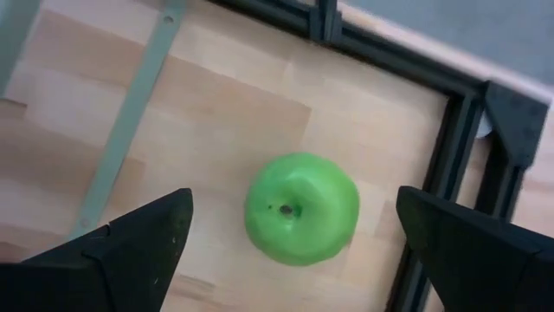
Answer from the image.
Prompt: To aim straight at the green apple seen at (x=301, y=208), how far up or down in the tool frame should the gripper travel? No need to be exact.
Response: down by 3 centimetres

Prompt: Is the gripper going to be short of the green apple seen at (x=301, y=208) even after moving 2 centimetres in the direction it points?
Response: yep

